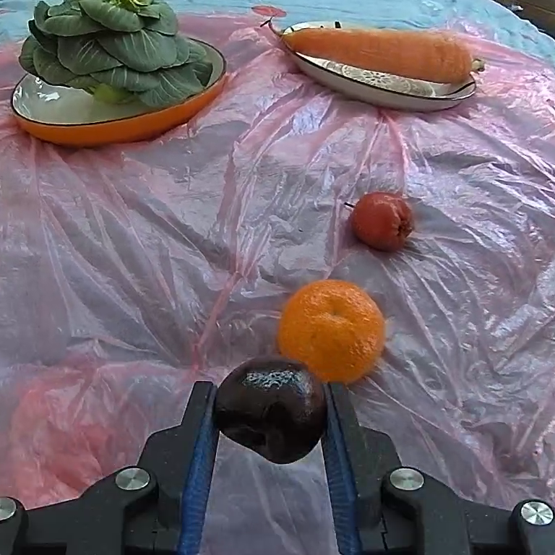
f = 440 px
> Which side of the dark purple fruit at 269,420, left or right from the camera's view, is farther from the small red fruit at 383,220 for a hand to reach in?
Left.
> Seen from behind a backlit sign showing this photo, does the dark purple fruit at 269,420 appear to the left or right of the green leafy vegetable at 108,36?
Left.
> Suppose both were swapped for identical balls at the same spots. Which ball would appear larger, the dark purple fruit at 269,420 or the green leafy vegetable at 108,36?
The dark purple fruit.
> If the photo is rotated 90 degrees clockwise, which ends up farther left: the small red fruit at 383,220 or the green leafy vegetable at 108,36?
The small red fruit.
